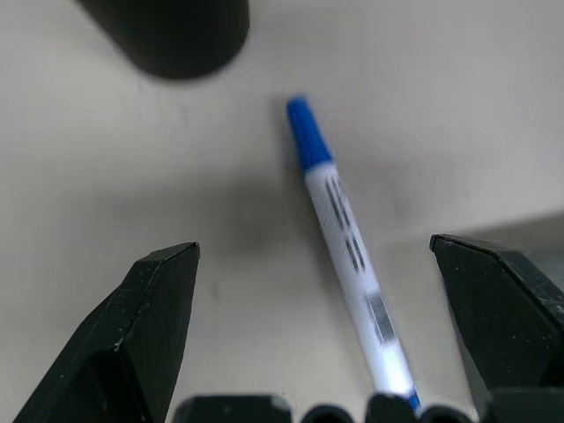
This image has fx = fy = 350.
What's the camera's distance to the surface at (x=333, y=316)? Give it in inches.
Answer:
5.3 in
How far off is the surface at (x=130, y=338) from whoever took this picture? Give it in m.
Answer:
0.060 m
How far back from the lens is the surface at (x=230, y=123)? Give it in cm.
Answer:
14.5 cm
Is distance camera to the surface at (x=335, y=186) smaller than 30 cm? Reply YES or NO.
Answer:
YES
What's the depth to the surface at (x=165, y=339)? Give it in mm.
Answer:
74 mm
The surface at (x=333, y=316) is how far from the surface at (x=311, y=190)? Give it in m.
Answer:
0.049 m
